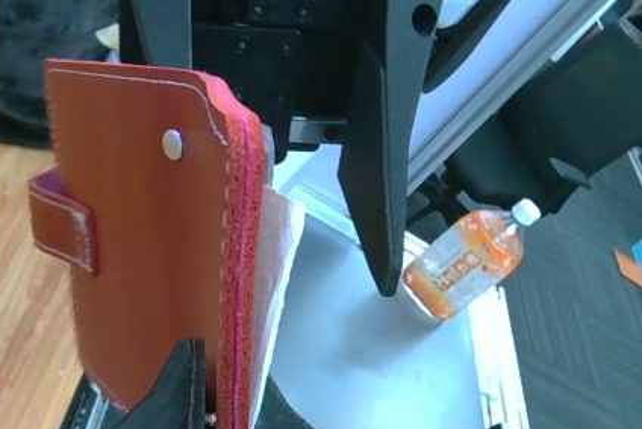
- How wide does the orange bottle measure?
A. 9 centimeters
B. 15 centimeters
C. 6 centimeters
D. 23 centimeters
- A.
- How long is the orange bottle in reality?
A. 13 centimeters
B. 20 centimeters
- B.
